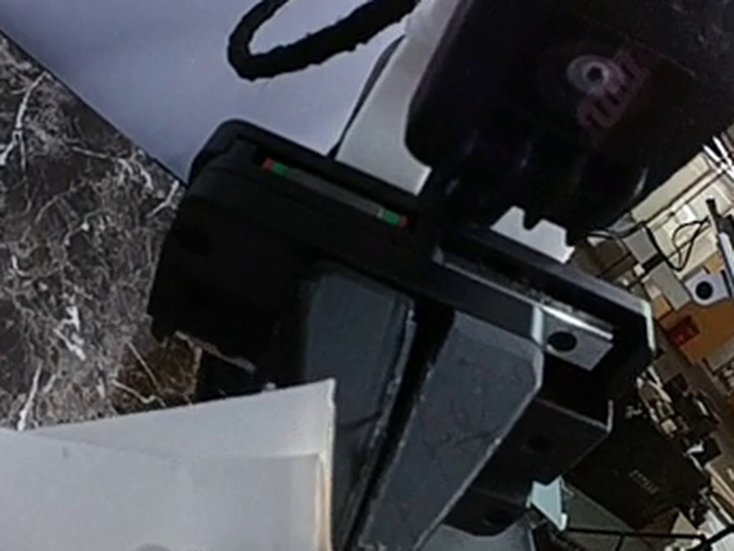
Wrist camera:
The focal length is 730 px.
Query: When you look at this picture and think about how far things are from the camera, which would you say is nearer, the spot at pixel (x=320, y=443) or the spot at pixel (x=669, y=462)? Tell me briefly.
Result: Pretty sure it's the spot at pixel (x=320, y=443).
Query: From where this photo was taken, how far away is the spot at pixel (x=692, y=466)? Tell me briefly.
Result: 359.4 cm.
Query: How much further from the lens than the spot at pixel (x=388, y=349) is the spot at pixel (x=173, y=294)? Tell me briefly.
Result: About 2.8 cm further away.
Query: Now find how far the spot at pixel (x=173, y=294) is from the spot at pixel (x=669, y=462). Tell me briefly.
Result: Just about 389.5 cm.
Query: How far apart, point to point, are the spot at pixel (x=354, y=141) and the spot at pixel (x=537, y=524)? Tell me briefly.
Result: Close to 78.5 cm.
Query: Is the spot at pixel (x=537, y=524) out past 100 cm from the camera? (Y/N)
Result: N.
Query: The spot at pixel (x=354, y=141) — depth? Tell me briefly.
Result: Around 18.5 cm.
